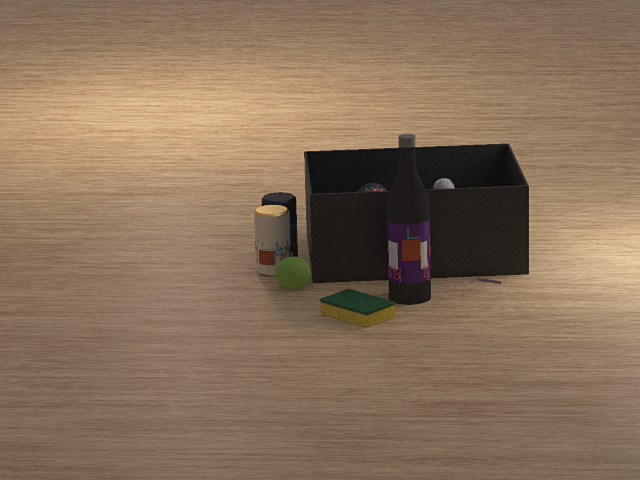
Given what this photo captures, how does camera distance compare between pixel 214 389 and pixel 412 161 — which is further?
pixel 412 161

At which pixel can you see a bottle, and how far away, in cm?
[408, 231], 404.6 cm

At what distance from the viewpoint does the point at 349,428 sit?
3.541 meters

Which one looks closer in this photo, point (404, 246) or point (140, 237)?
point (404, 246)

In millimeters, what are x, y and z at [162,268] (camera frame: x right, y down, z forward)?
(-297, 54, 4327)

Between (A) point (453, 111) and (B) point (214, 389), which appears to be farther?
(A) point (453, 111)

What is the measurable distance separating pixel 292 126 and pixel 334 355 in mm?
1530

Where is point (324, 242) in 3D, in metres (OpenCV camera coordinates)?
(0.008, 0.005, 4.195)

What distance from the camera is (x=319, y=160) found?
175.41 inches

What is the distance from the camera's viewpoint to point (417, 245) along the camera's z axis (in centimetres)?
405.6

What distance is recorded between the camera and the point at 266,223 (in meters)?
4.227

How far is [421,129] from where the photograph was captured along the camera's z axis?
525.0cm

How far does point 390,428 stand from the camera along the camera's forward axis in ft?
11.602

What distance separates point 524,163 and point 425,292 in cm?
93.2

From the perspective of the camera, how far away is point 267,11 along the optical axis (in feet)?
21.511

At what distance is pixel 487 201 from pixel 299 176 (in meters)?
0.802

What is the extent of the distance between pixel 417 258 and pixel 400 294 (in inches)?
2.92

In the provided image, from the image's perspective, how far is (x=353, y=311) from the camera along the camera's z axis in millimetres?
3990
